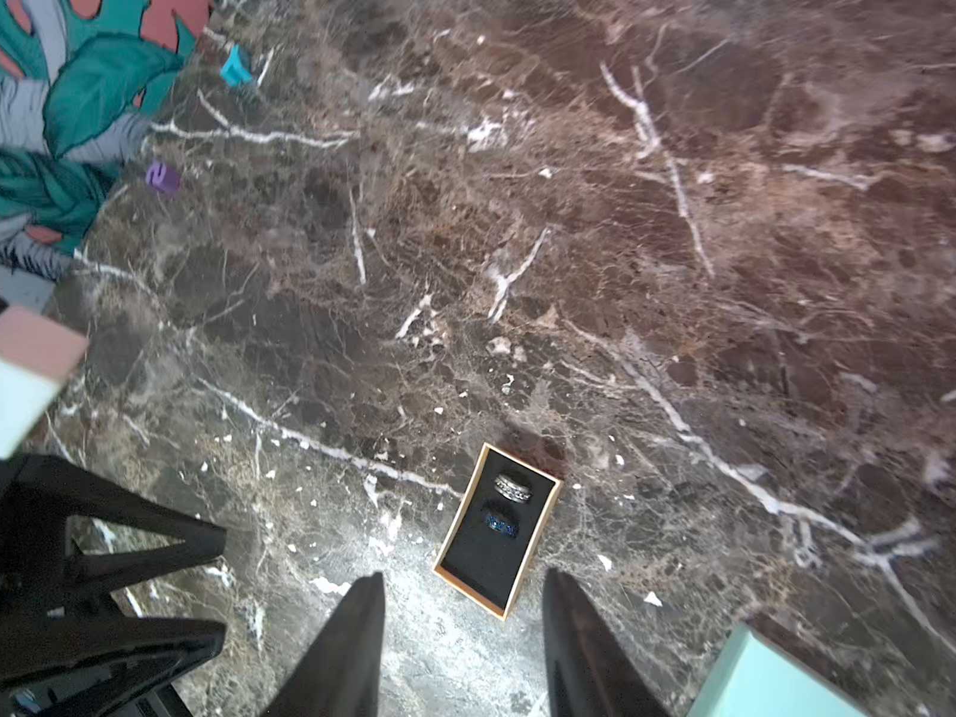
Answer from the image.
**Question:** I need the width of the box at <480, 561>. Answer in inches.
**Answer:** Roughly 1.9 inches.

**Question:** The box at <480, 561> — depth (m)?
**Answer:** Roughly 0.236 metres.

